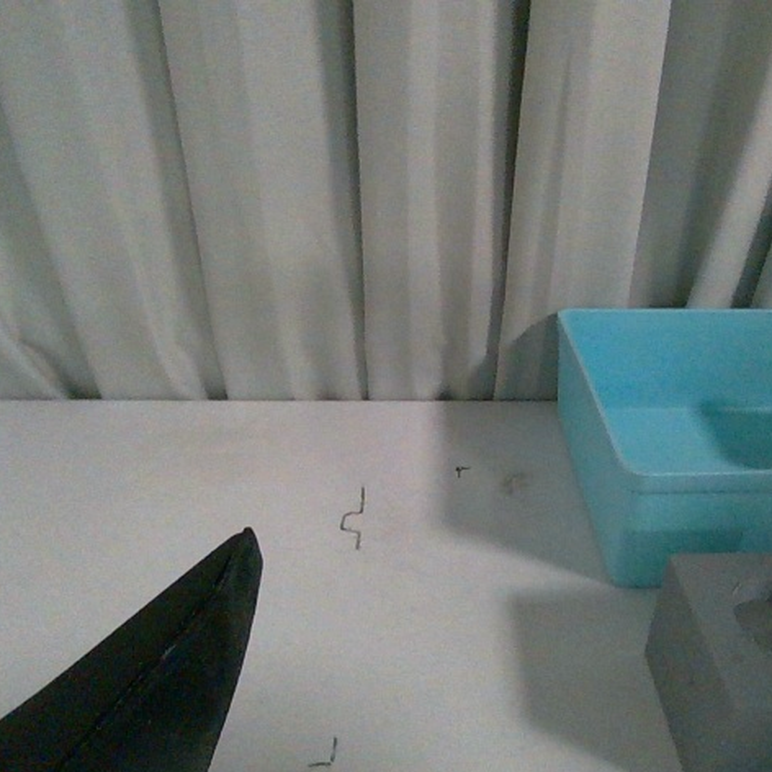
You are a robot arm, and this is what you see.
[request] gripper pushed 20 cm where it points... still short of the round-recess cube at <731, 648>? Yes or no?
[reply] no
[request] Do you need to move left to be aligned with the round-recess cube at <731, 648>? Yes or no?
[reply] no
